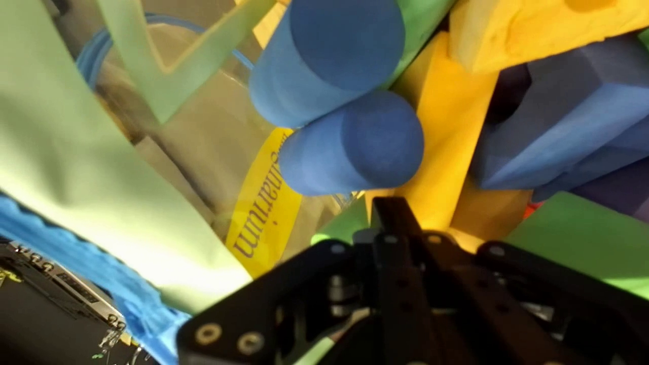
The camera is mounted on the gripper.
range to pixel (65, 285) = 203.6 cm
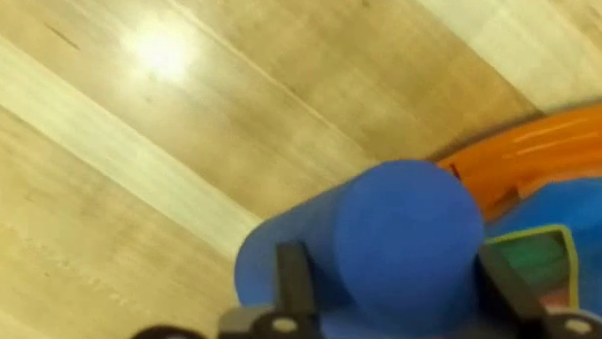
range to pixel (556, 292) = 20.3 cm
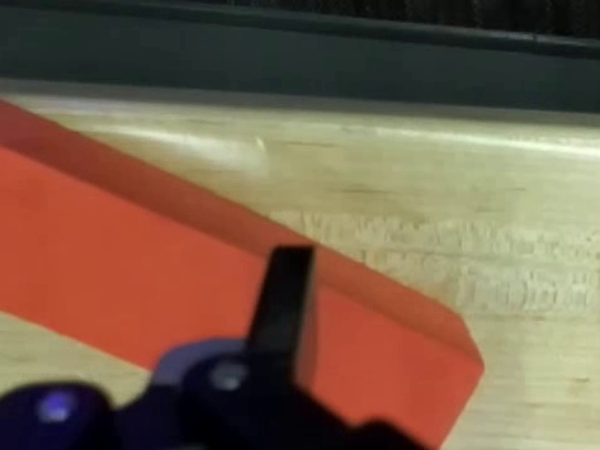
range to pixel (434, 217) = 25.3 cm
